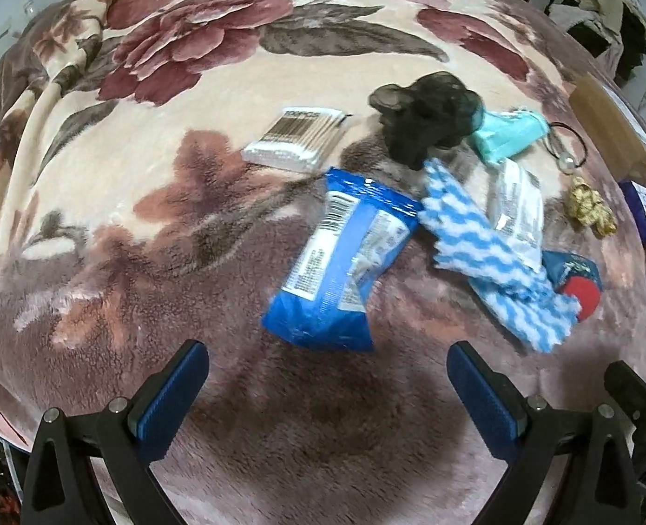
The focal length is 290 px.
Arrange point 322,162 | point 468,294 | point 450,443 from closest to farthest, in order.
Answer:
point 450,443 < point 468,294 < point 322,162

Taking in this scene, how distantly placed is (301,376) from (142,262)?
0.162 metres

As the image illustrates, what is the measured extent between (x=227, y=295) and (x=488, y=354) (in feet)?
0.642

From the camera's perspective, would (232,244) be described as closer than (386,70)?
Yes

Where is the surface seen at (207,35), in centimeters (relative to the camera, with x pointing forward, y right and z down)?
(39.7, -23.1, -44.5)

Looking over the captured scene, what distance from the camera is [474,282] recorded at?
194 mm

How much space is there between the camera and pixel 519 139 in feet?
0.670

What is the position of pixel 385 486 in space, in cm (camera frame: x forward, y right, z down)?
(14.0, 3.9, 14.4)

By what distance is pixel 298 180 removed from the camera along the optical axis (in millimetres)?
229

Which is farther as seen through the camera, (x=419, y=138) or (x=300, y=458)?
(x=419, y=138)

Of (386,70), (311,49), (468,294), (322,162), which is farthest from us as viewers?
(311,49)

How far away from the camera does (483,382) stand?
0.246 feet

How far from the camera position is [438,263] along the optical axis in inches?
7.44

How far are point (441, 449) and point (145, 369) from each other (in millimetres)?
211

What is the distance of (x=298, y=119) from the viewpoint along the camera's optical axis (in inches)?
9.40

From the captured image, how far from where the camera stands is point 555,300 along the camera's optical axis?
0.161 meters

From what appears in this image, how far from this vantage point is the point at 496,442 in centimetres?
6.0

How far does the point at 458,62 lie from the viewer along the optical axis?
27.6 cm

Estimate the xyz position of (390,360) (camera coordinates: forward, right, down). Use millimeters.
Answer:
(182, 45, 66)

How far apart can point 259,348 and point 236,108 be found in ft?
0.884

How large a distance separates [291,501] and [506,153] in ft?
1.080

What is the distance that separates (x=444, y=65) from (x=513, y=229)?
240 millimetres
